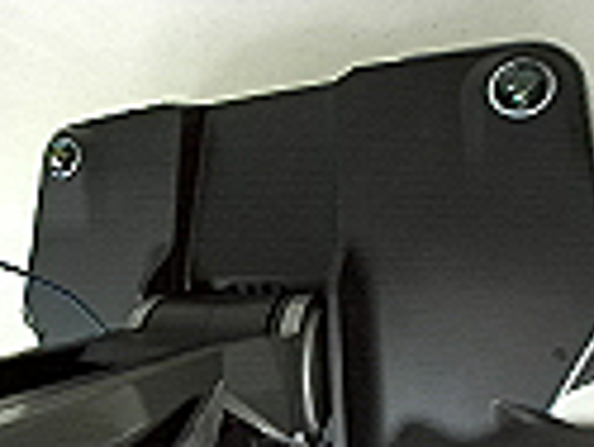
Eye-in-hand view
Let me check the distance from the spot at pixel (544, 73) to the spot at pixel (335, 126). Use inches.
~7.5 in
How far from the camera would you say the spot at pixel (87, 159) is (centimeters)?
~55.1 cm
